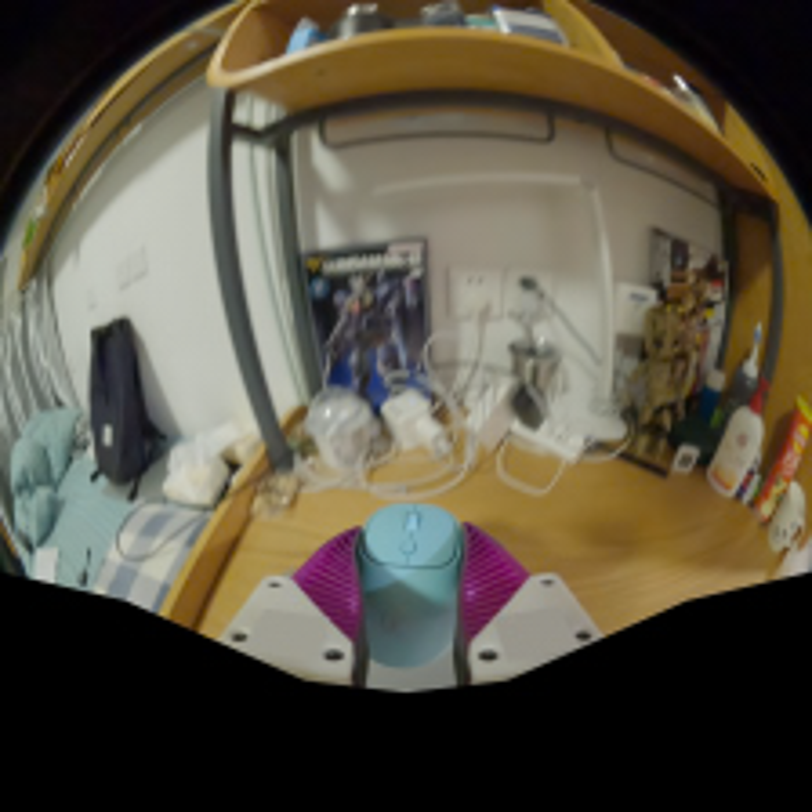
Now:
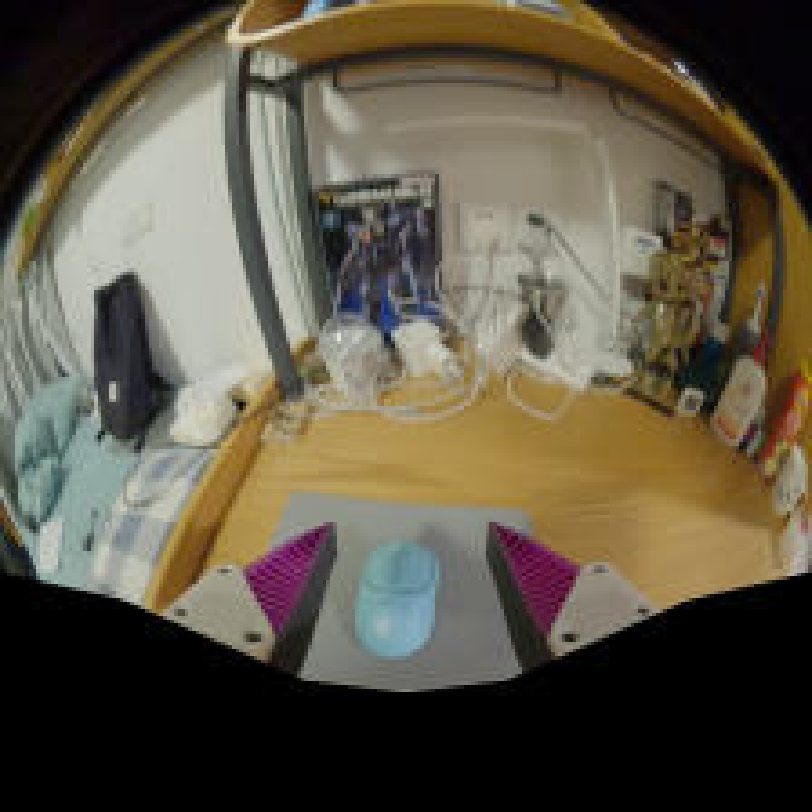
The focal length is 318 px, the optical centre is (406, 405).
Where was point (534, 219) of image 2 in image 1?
[526, 282]
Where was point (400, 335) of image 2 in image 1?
[389, 409]
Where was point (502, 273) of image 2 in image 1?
[492, 343]
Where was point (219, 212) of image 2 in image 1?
[211, 268]
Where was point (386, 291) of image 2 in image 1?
[375, 363]
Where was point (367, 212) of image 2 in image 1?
[356, 280]
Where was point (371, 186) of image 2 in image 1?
[360, 253]
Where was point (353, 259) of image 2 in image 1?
[342, 329]
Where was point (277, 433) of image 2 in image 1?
[266, 506]
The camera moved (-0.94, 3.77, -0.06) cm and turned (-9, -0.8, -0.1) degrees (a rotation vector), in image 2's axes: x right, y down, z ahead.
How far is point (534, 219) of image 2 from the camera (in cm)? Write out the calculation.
Match in image 1: (526, 282)
Lens distortion: too large to triangulate
Depth ≈ 42.7 cm
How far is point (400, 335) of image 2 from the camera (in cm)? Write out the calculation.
Match in image 1: (389, 409)
Lens distortion: small
Without the rotation = (389, 409) rotated by (9, 0.8, 0.1) degrees = (393, 359)
Parallax in y = 359 - 335 = 24 px
Pixels from centre = 359 - 405 = -46 px
Depth = (focal length · move down - pixels from centre · move ahead) / parallax = (318 · 3.77 - (-46) · (-0.06)) / 24 = (1198.86 - 2.76) / 24 = 1196.1 / 24 = 49.8 cm
